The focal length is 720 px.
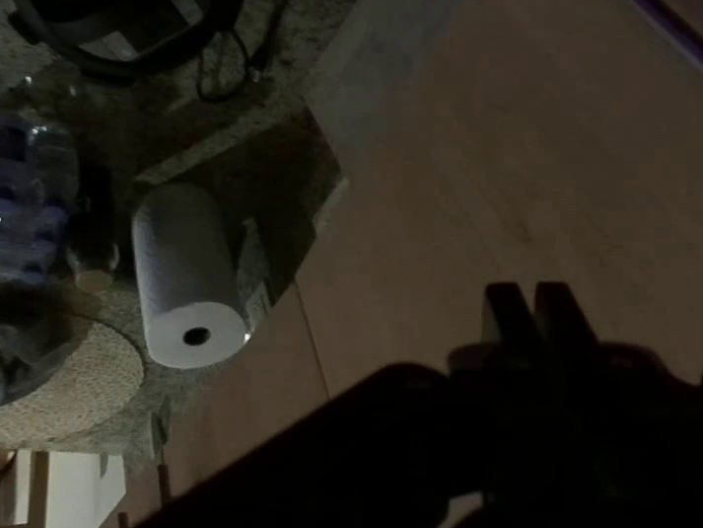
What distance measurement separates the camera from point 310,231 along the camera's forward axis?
117.4cm

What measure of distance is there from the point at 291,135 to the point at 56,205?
38.9 cm

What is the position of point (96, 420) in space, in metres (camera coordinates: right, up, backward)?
(-0.494, -0.305, -1.449)

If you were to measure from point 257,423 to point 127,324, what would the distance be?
71.7 centimetres

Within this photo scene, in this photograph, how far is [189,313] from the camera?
1089 millimetres

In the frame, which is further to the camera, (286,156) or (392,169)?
(286,156)

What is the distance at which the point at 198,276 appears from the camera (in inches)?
44.05

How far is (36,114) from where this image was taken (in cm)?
108.0

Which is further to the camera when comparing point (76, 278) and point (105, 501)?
point (105, 501)

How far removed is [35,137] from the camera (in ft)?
3.46

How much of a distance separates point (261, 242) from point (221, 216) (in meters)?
0.09

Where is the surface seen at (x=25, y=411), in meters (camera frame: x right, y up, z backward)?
(-0.590, -0.268, -1.365)

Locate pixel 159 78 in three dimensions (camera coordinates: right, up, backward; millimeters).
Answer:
(-280, 273, -1090)

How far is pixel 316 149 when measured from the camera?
1.22 metres

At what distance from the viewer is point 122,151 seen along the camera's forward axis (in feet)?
3.81

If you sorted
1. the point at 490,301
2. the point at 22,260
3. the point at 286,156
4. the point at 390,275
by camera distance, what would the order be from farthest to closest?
the point at 286,156 > the point at 22,260 > the point at 390,275 > the point at 490,301

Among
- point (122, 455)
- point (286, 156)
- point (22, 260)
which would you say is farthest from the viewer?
point (122, 455)

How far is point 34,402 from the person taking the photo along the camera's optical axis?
4.441 ft

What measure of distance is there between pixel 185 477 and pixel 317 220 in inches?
21.39

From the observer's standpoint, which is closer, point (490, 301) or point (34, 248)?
point (490, 301)

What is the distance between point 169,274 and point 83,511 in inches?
34.38

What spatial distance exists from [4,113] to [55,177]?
0.13 meters

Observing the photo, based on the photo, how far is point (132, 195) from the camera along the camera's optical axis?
123.0 centimetres
